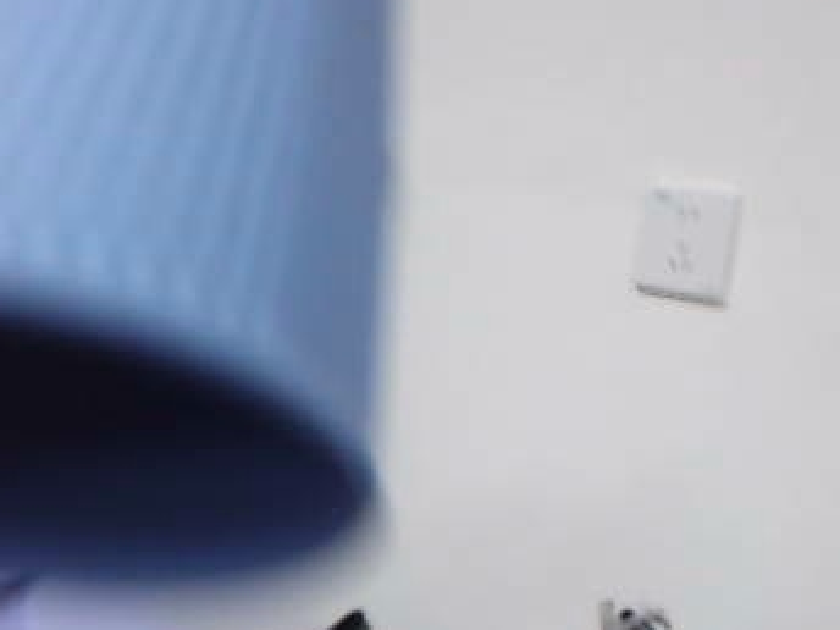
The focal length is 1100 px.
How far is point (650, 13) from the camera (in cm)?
88.8
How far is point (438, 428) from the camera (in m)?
1.081
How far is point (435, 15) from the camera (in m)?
1.003
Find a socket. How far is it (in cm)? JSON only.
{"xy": [687, 242], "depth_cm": 89.4}
